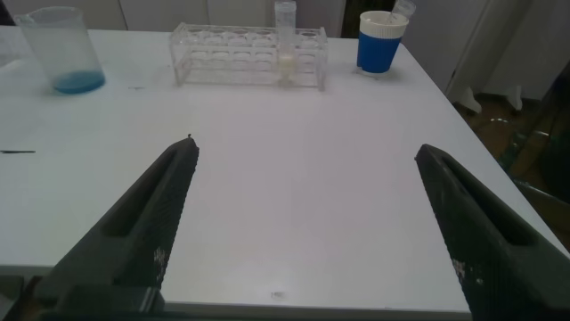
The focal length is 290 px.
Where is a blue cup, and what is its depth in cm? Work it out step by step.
Pixel: (383, 29)
Endpoints: (359, 42), (398, 44)
Apparent span = √((398 - 359)² + (44 - 42)²) = 39 px
Actual span ≈ 6.3 cm
Depth = focal length · actual span / apparent span = 290 · 6.3 / 39 = 46.8 cm
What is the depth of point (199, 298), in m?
0.217
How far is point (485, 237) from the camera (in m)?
0.078
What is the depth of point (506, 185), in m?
0.318
